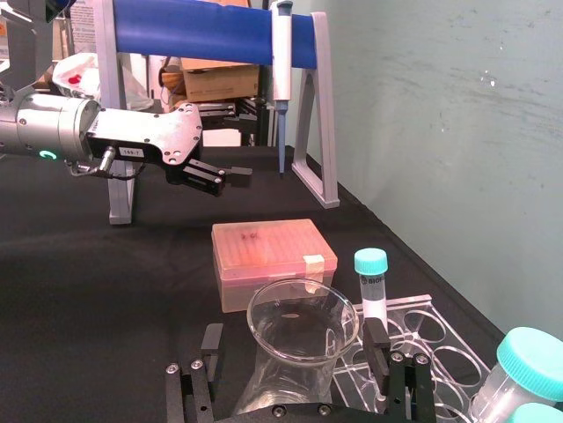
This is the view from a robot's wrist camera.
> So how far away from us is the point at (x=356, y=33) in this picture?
Approximately 101.1 centimeters.
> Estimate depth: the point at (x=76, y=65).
Around 115.1 centimeters.
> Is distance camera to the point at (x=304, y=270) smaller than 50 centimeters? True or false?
true
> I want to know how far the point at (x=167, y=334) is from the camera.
Approximately 30.8 centimeters.
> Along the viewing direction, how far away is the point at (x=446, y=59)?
The camera is 71.1 centimeters from the point at (x=446, y=59).
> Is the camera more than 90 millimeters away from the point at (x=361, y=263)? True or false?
true
